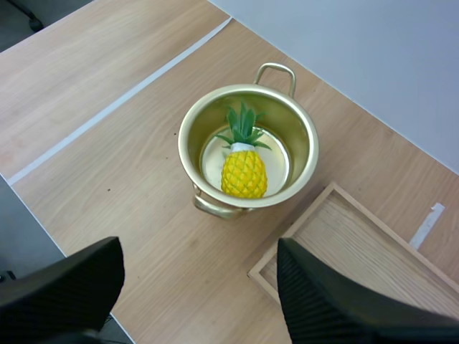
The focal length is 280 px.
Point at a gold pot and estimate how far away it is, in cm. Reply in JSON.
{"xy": [285, 125], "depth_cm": 37.6}
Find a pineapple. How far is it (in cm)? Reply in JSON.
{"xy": [244, 179], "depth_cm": 32.5}
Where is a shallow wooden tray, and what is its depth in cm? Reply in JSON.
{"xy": [337, 229], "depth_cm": 35.1}
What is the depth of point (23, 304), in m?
0.06
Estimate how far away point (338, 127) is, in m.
0.42
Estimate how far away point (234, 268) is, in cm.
34.0
